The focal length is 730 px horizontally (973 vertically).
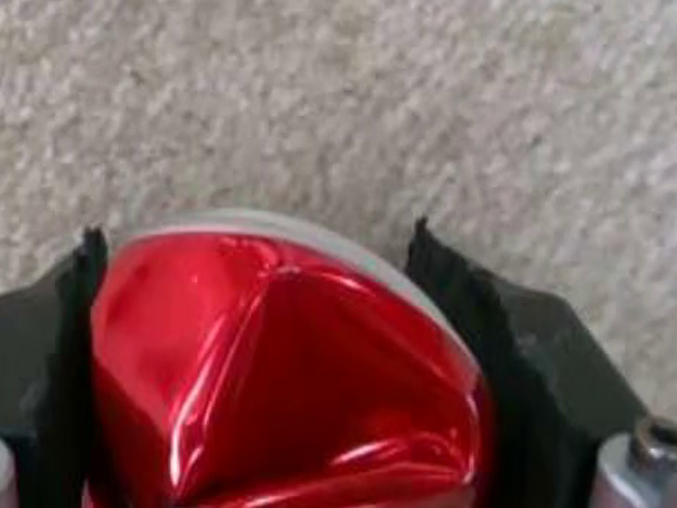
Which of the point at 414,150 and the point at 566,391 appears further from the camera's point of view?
the point at 414,150

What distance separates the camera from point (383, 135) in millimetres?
145

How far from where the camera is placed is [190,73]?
0.14 meters

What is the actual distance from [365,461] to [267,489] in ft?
0.04

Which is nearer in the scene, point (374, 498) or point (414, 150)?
point (374, 498)

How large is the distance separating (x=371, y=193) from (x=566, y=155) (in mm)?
38

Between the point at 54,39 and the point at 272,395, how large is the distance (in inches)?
3.31

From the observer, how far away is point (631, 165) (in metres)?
0.15

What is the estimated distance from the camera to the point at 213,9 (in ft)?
0.48

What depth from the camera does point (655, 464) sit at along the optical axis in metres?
0.08

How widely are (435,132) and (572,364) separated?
0.191ft

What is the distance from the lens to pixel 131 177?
0.450ft

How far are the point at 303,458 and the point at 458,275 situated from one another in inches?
1.51

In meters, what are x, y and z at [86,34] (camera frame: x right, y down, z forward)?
(-0.051, -0.033, 0.141)

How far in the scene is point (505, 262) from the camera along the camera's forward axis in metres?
0.14

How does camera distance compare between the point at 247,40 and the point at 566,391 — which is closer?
the point at 566,391

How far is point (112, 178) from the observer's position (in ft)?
0.45

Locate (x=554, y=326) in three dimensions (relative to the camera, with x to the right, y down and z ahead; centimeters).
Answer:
(2.8, 0.7, 10.4)

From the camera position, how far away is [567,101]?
0.499ft

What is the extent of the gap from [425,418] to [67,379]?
4.6 centimetres

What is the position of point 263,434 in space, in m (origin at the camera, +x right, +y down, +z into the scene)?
(-0.009, 0.017, 0.089)
